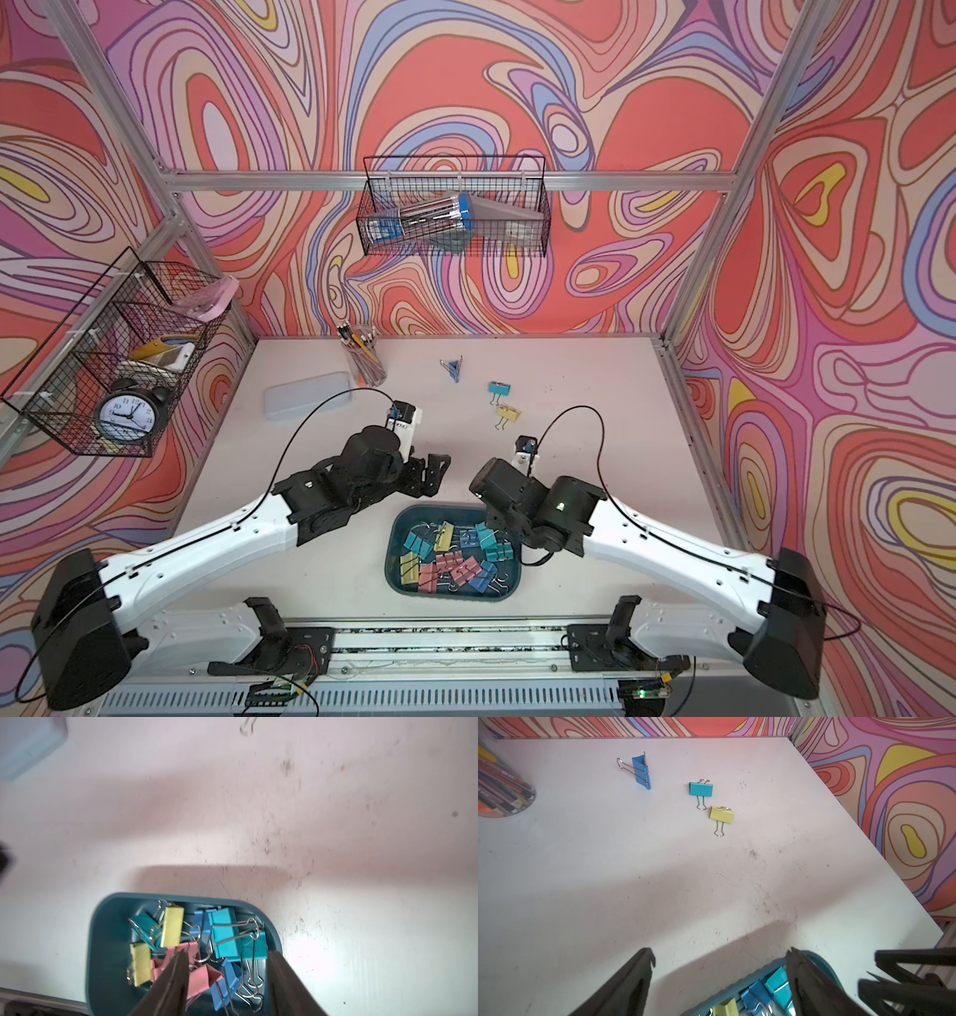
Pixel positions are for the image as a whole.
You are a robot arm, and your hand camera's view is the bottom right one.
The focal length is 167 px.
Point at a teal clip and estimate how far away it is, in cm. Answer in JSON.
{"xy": [700, 788], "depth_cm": 37.3}
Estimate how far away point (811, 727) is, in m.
0.608
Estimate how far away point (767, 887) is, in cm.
33.2
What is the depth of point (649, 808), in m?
0.339
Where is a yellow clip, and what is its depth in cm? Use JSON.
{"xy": [722, 815], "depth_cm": 35.6}
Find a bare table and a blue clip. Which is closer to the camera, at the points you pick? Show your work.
Bare table: pixel (607, 872), depth ≈ 26.8 cm
Blue clip: pixel (640, 770), depth ≈ 32.6 cm
Depths: 26.8 < 32.6
Closer to the camera: bare table
